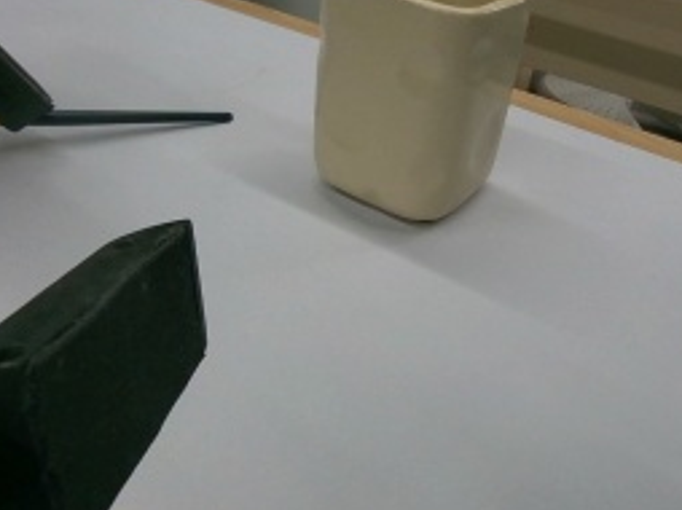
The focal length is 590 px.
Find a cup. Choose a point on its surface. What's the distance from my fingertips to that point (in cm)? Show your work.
Where the fingertips would meet: pixel (472, 237), depth ≈ 11.2 cm
Cup: pixel (425, 22), depth ≈ 23.3 cm
Forward = object depth - fingertip depth = 23.3 - 11.2 = 12.1 cm
Right of the fingertips ≈ -0.9 cm
Down from the fingertips ≈ -7.9 cm
Distance = √(forward² + right² + down²) = √(12.1² + (-0.9)² + (-7.9)²) = 14.5 cm
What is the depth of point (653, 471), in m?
0.188
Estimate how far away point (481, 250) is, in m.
0.278
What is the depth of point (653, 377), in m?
0.224
